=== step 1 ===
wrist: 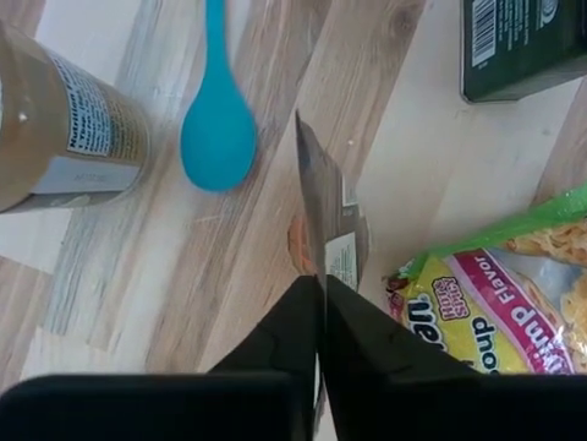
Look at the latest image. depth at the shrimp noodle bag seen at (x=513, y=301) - 0.168 m
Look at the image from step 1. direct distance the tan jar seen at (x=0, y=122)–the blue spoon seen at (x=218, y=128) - 0.110 m
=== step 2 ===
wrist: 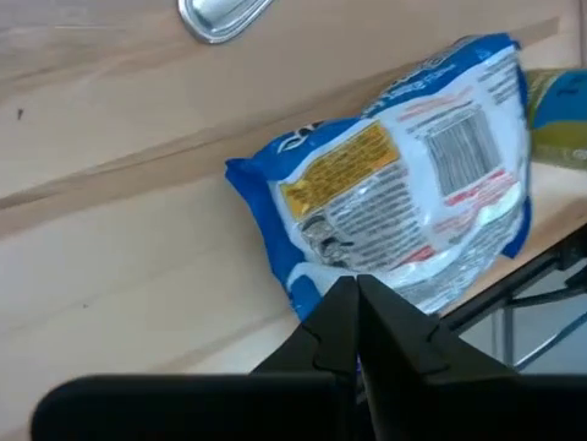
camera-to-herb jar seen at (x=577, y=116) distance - 0.153 m
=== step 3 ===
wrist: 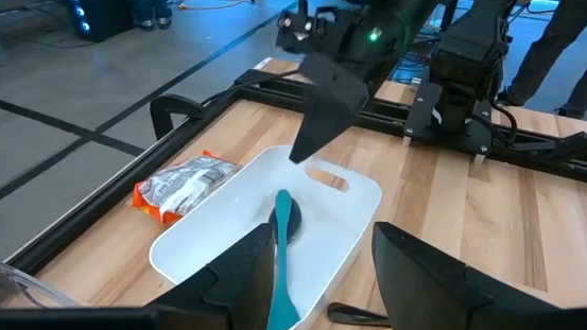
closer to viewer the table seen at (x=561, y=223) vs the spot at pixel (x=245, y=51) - The table seen at (x=561, y=223)
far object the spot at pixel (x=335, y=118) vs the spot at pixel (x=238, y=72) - The spot at pixel (x=238, y=72)
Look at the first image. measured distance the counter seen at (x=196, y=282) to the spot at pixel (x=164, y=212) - 0.039 m
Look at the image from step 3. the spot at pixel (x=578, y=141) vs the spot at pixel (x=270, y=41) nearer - The spot at pixel (x=578, y=141)
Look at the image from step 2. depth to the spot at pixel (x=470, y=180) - 0.132 m
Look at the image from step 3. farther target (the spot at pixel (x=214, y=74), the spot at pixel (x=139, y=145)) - The spot at pixel (x=214, y=74)
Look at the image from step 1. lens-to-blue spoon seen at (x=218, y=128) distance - 0.192 m
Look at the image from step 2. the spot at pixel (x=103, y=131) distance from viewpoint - 0.132 m
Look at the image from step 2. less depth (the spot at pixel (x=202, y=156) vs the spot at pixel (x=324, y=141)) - The spot at pixel (x=324, y=141)
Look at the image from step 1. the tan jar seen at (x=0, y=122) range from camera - 0.088 m
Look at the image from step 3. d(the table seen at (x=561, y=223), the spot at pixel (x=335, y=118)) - 0.328 m
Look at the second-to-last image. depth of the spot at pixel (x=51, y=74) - 0.123 m
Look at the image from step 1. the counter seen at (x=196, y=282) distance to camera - 0.204 m
